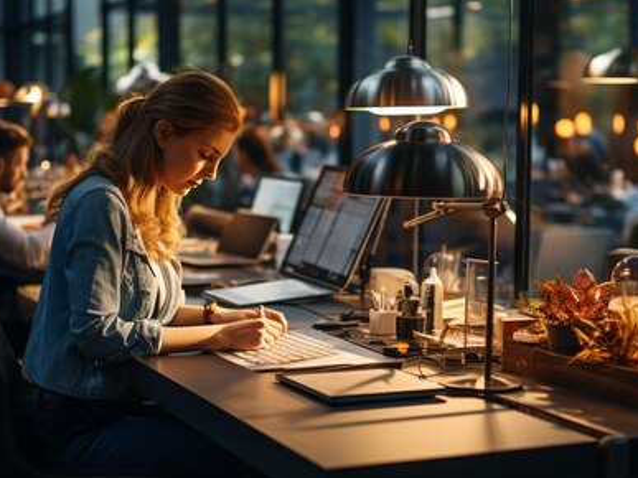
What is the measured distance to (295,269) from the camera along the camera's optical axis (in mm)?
4498

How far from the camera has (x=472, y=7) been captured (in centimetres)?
1173

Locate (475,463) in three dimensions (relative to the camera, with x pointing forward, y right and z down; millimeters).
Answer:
(2201, 256, 367)

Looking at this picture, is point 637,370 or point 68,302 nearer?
point 637,370

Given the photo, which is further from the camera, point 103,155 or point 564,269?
point 564,269

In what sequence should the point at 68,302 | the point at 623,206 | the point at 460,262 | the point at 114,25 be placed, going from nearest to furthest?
the point at 68,302
the point at 460,262
the point at 623,206
the point at 114,25

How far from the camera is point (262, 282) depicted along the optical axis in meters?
4.51

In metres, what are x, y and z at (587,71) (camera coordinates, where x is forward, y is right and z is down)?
(7.47, 1.50, -0.93)

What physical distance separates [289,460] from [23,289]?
281 centimetres

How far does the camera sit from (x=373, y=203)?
13.1 feet

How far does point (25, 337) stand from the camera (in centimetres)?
520

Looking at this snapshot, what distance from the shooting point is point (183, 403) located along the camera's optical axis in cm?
276

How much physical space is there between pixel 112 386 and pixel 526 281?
1747 mm

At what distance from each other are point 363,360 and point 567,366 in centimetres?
49

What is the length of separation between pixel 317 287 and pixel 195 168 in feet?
3.78

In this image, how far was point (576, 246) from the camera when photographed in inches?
274

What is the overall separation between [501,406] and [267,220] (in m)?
2.79

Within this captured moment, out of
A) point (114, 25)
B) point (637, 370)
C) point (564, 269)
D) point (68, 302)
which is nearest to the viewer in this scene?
point (637, 370)

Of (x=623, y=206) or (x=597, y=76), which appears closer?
(x=597, y=76)

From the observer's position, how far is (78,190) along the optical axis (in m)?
3.08

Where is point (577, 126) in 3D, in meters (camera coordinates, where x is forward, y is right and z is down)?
(11.34, 2.19, -0.95)

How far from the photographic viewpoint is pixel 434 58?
11733 mm

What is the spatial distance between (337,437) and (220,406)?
34cm
